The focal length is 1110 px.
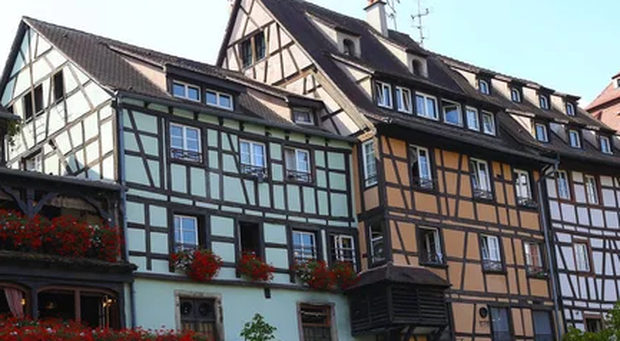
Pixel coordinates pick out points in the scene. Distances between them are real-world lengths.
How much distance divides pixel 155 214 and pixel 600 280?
16.6 metres

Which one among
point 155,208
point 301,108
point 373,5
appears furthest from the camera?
point 373,5

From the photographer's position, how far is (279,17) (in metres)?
34.7

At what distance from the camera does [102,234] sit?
24589 millimetres

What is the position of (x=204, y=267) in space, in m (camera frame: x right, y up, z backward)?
(-2.50, -2.28, -26.12)

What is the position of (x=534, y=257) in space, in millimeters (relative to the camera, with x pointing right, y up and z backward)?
(6922, -2667, -33960)

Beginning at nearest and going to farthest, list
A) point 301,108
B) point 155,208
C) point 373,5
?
1. point 155,208
2. point 301,108
3. point 373,5

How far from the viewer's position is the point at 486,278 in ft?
105

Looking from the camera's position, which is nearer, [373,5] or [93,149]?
[93,149]

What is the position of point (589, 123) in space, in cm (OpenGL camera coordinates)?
(1033, 172, -4087)

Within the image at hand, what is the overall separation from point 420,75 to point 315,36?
12.4 ft

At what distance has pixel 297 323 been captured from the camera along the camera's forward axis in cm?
2804

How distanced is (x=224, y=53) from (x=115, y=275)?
13.7m

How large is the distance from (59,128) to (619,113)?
87.3 feet

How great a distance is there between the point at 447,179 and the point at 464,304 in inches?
145

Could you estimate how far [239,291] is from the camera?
2715cm

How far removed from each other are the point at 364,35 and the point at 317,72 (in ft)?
20.4

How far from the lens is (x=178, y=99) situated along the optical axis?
27.9 metres

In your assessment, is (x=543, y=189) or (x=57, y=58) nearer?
(x=57, y=58)

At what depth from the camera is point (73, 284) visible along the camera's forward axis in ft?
79.4

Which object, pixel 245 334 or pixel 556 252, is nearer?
pixel 245 334

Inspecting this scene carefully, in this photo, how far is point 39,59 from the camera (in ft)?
101

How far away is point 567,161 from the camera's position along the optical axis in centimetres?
3643
